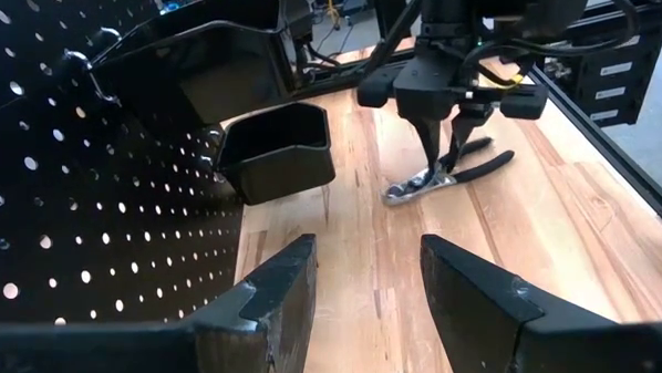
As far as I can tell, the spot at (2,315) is 14.4 cm from the camera.
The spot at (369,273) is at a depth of 32.3 cm.
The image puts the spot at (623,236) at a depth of 28.0 cm.
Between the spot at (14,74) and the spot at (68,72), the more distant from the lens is the spot at (68,72).
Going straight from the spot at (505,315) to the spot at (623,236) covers 30.0 cm.
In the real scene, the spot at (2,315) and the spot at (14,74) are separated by 11.2 cm, point to point.
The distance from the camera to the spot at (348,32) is 334.5 cm.
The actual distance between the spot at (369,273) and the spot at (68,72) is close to 26.2 cm.
